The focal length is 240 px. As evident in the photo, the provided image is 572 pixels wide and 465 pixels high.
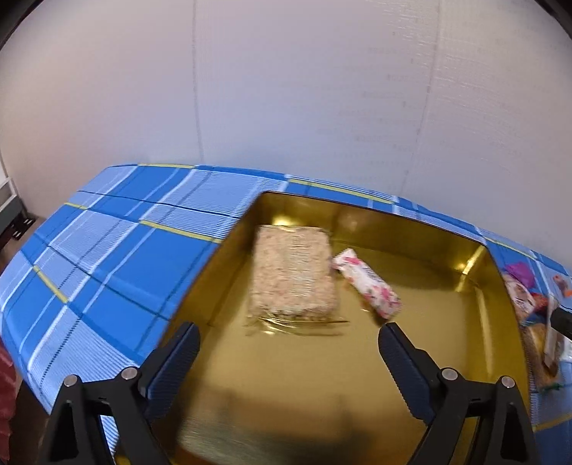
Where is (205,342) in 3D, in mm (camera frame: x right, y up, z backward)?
(-66, -88, -169)

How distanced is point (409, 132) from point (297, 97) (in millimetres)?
183

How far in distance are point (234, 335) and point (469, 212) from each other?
0.442 metres

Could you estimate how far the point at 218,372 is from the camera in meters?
0.151

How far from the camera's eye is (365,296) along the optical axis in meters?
0.203

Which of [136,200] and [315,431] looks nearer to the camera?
[315,431]

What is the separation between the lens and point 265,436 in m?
0.114

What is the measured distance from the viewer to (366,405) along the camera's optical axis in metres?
0.131

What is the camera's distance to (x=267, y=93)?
33.5 centimetres

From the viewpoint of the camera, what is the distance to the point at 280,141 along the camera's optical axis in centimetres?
38.3

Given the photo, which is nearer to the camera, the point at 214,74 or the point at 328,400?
the point at 328,400

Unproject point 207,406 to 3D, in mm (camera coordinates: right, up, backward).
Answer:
(-58, -123, -128)

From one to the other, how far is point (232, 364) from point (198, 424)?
0.056 m

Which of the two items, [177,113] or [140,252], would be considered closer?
[140,252]

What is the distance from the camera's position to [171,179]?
1.249 feet

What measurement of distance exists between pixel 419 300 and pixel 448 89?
1.030 feet

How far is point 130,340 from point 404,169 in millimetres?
437

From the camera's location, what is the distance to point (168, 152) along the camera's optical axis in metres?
0.445

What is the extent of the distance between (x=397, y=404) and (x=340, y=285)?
0.123 m

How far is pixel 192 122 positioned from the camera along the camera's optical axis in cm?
39.3

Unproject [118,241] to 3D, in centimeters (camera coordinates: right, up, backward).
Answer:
(-22.6, -0.6, -25.9)

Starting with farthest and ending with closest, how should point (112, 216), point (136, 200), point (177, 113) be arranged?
1. point (177, 113)
2. point (136, 200)
3. point (112, 216)

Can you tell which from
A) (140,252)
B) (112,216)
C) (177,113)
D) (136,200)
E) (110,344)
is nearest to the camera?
(110,344)
